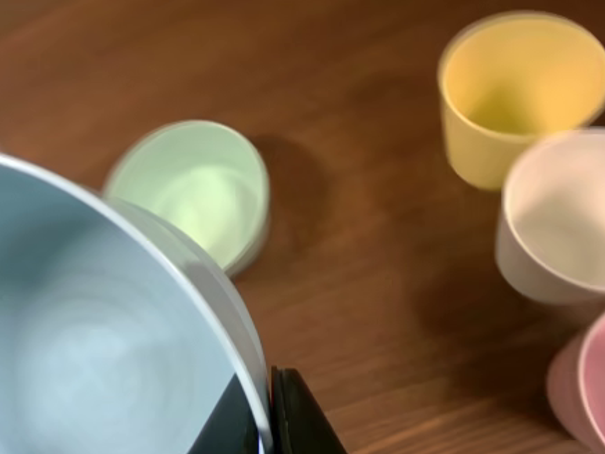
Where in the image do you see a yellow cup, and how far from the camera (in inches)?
column 525, row 93, 11.2 in
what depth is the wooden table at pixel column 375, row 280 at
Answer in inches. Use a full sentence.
The distance from the camera to the wooden table at pixel column 375, row 280 is 11.7 in.
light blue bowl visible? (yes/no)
yes
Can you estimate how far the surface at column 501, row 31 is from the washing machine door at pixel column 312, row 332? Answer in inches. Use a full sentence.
No washing machine door in view, so I can't say.
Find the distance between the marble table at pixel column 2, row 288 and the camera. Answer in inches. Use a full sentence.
I can't see the marble table here.
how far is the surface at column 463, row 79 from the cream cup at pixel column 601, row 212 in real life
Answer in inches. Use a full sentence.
Between the cream cup at pixel column 601, row 212 and the surface at column 463, row 79, the distance is 4.2 in.
